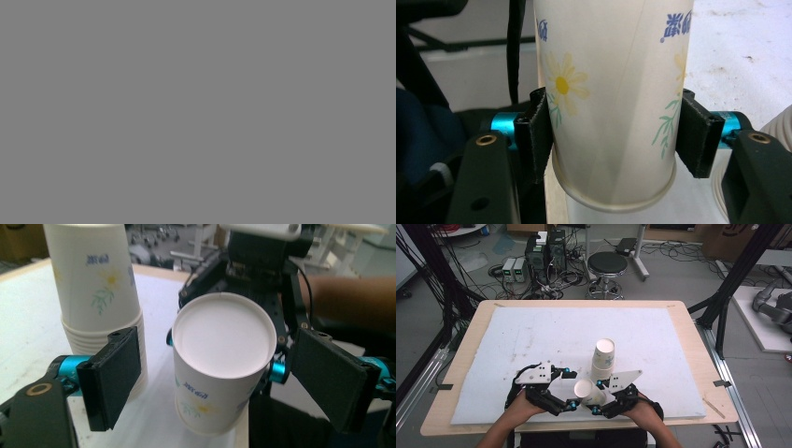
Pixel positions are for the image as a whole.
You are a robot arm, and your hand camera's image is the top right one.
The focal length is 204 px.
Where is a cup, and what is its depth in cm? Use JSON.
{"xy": [611, 93], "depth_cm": 7.2}
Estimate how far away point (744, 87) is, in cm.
23.2
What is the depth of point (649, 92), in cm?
7.2
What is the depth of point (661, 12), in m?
0.063
